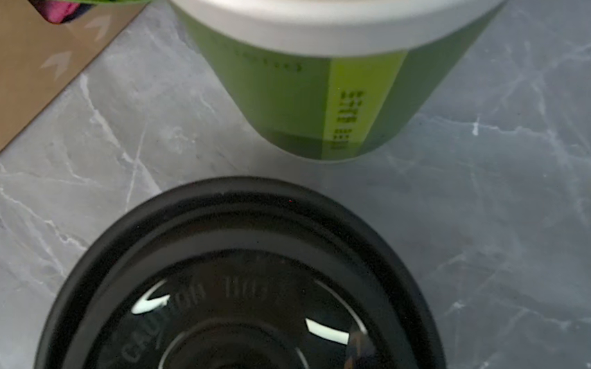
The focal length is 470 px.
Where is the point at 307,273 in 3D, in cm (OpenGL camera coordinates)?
(0.2, -1.6, -9.0)

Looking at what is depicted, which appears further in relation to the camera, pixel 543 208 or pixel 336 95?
pixel 543 208

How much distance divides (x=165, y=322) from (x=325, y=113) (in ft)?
0.17

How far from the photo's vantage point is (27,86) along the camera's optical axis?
161mm

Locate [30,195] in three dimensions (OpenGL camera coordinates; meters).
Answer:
(-0.102, -0.004, -0.169)

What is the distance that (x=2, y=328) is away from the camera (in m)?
0.16

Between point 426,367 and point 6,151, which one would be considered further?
point 6,151

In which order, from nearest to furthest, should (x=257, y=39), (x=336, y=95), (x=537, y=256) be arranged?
(x=257, y=39) < (x=336, y=95) < (x=537, y=256)

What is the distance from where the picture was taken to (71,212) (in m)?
0.17

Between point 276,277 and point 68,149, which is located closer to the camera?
point 276,277

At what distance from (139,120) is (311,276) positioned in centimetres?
11.3

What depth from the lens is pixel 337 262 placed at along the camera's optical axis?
0.298 ft

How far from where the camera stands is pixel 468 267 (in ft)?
0.52

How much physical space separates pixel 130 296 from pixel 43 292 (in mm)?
96

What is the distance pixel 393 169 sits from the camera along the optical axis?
0.17 metres

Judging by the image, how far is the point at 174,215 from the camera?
0.10 m

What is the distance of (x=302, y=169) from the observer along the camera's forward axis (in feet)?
0.55

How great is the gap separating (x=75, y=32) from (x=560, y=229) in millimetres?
176

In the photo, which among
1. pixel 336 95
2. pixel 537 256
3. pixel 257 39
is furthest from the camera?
pixel 537 256

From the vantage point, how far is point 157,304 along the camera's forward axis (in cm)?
8.8

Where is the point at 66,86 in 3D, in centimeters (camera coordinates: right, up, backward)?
(-9.3, 3.7, -17.6)

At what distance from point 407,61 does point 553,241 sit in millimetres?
107
